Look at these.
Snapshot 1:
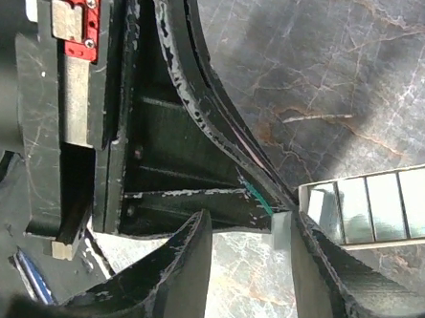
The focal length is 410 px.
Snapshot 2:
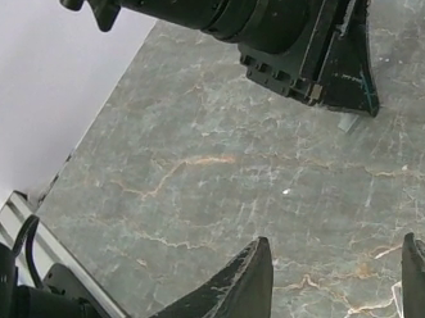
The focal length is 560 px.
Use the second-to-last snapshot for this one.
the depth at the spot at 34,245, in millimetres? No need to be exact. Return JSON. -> {"estimate_mm": 313}
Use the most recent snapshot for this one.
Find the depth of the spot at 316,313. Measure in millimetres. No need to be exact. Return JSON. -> {"estimate_mm": 366}
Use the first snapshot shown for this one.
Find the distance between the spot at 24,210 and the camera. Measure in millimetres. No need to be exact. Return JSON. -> {"estimate_mm": 320}
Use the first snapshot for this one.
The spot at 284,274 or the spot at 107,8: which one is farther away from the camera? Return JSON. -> {"estimate": "spot at 284,274"}
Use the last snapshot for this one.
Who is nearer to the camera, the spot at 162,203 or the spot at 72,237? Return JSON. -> {"estimate": "spot at 162,203"}
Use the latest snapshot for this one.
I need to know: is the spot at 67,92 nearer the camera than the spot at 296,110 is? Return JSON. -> {"estimate": false}
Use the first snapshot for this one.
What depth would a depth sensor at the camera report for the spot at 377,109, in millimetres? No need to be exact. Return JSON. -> {"estimate_mm": 170}
